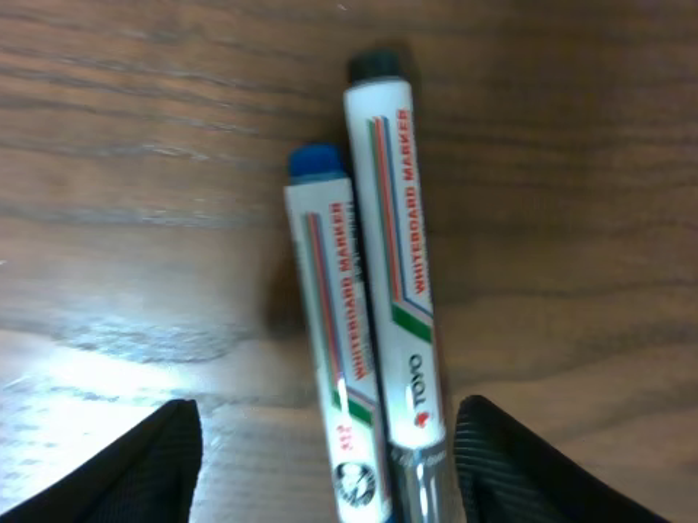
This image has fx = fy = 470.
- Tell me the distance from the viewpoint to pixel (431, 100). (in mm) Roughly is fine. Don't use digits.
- one hundred thirty millimetres
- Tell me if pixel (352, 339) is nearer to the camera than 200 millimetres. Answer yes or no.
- yes
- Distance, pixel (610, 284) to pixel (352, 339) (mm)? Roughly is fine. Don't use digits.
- eighty-one millimetres
